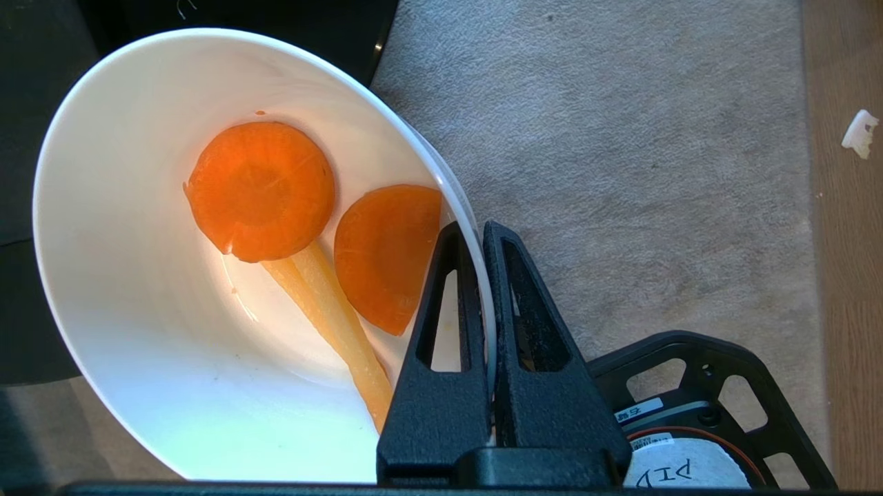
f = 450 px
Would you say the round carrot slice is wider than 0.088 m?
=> No.
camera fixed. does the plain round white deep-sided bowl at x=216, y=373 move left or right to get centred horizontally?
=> right
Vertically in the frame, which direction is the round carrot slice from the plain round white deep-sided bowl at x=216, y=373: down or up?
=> up
